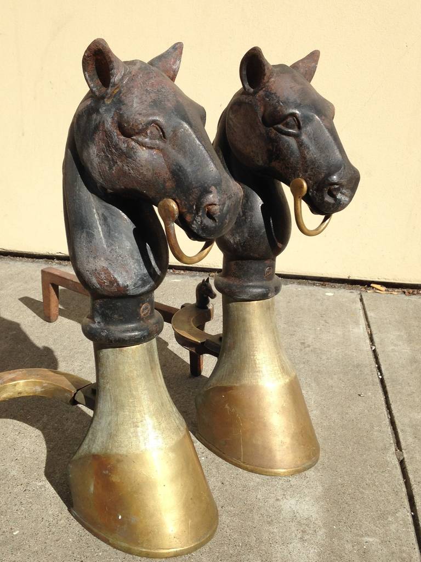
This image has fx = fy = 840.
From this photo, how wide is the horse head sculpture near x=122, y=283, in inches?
5.8 in.
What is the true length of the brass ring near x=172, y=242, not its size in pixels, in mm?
63 mm.
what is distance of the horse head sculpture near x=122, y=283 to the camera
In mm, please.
769 mm.
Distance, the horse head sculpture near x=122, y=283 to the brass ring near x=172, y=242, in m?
0.067 m.
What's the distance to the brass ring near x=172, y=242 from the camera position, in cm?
73.9 cm.
